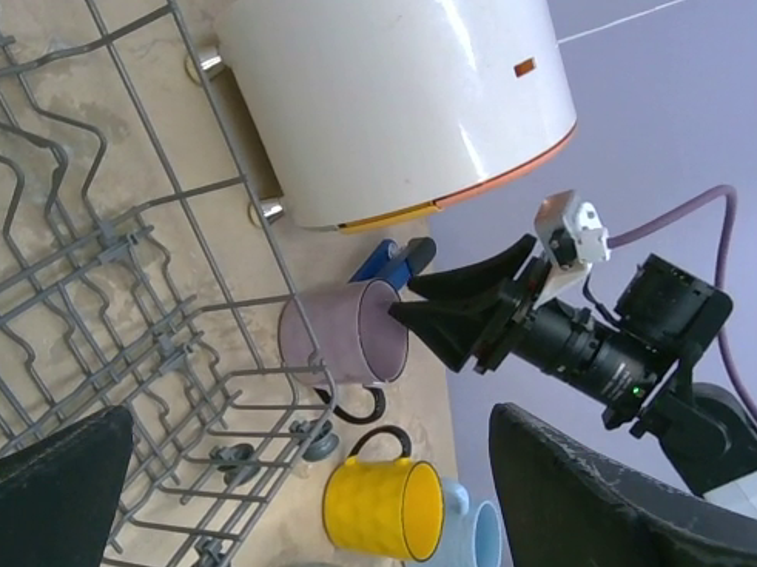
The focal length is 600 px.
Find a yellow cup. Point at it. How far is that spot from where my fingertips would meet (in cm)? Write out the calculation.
Where the fingertips would meet: at (309, 417), depth ≈ 14.8 cm
Yellow cup: at (384, 507), depth ≈ 51.9 cm
Forward = object depth - fingertip depth = 51.9 - 14.8 = 37.1 cm
Right of the fingertips ≈ 4.5 cm
Down from the fingertips ≈ 14.1 cm
Straight-line distance = sqrt(forward^2 + right^2 + down^2) = sqrt(37.1^2 + 4.5^2 + 14.1^2) = 39.9 cm
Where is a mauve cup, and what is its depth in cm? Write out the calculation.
Pixel: (363, 345)
Opposite edges: (279, 346), (404, 328)
Size in the image = sqrt((404 - 279)^2 + (346 - 328)^2) = 126 px
Real size ≈ 11.3 cm
Distance = focal length * real size / size in the image = 600 * 11.3 / 126 = 53.8 cm
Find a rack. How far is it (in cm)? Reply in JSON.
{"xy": [42, 276], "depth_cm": 34.6}
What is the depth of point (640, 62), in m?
0.739
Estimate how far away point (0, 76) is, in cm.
33.5
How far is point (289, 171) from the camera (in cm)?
45.9
